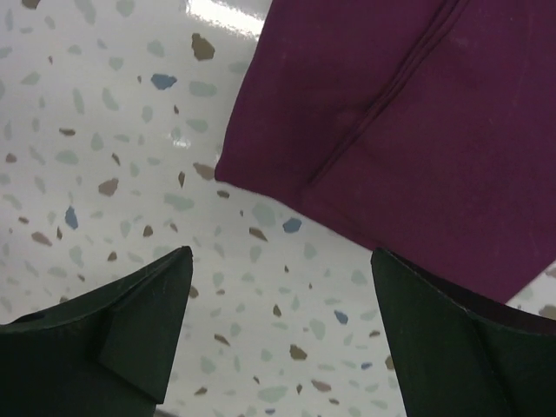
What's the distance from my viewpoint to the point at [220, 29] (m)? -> 0.231 m.
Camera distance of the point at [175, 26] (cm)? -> 23.5 cm, roughly.
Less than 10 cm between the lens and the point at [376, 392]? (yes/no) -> No.
